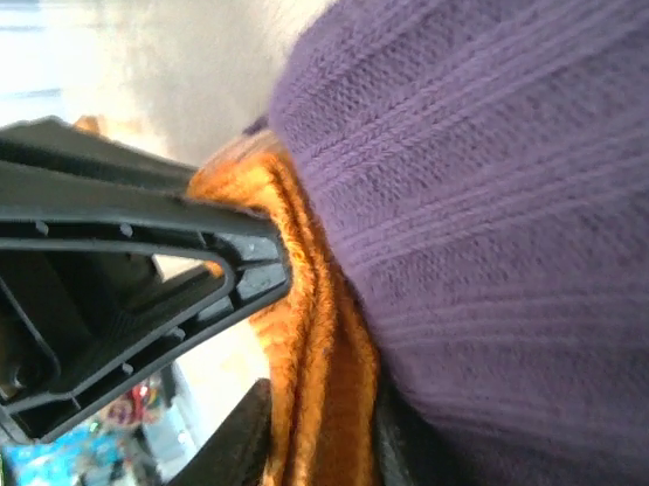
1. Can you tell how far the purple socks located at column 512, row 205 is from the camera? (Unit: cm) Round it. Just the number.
6
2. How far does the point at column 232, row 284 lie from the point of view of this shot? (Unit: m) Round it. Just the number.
0.09
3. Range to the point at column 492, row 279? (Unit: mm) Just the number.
64
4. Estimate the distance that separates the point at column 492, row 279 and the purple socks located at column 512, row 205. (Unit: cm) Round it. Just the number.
1
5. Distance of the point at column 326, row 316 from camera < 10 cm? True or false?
True
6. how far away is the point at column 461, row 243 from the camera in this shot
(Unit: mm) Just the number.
66
